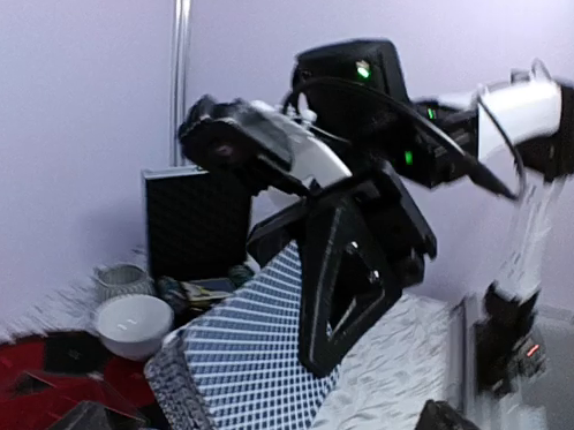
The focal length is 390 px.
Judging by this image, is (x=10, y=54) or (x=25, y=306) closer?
(x=10, y=54)

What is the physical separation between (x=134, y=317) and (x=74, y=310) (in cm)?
15.8

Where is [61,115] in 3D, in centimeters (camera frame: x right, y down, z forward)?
(-40.6, -18.4, 61.7)

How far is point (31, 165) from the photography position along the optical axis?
57.5 cm

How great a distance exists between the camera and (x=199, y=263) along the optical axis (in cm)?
74.6

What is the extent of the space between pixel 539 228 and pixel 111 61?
0.805m

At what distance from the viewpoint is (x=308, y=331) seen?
0.494 feet

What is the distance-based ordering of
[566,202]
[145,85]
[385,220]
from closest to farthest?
[385,220] → [566,202] → [145,85]

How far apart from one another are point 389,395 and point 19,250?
25.54 inches

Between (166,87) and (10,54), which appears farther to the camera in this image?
(166,87)

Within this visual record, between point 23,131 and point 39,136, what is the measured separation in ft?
0.120

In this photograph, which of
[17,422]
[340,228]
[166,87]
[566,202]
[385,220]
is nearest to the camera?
[340,228]

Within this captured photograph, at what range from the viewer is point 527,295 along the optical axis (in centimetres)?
49.7

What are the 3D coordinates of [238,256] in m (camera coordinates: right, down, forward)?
(-0.098, 0.083, 0.782)

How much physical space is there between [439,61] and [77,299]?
2.692ft

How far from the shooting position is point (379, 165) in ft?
0.643

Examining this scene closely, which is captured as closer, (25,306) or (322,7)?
(25,306)

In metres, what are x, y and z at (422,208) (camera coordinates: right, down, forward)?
(0.281, -0.015, 0.785)

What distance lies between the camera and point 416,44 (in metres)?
0.683

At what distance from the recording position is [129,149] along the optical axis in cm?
81.0

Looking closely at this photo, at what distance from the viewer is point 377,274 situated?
0.197 m

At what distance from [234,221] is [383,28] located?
1.568ft

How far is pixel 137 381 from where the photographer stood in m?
0.492
